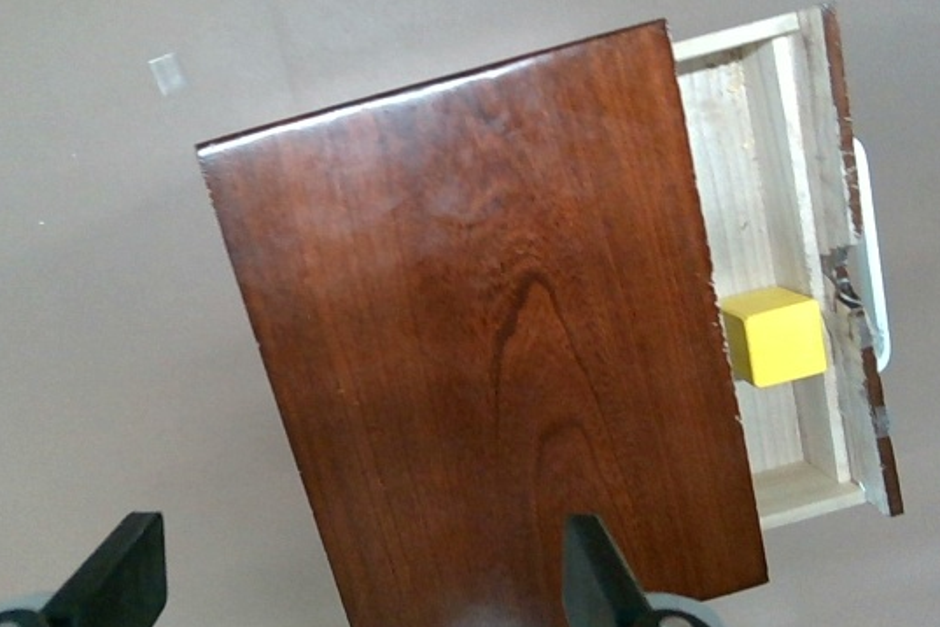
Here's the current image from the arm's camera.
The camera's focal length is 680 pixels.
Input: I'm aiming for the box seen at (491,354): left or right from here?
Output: Right
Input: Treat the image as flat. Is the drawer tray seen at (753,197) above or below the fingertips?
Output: Above
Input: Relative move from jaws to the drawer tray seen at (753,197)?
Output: 0.245 m to the right, 0.088 m up, 0.304 m forward
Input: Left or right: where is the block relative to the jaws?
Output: Right
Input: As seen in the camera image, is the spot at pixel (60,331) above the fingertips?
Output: Yes
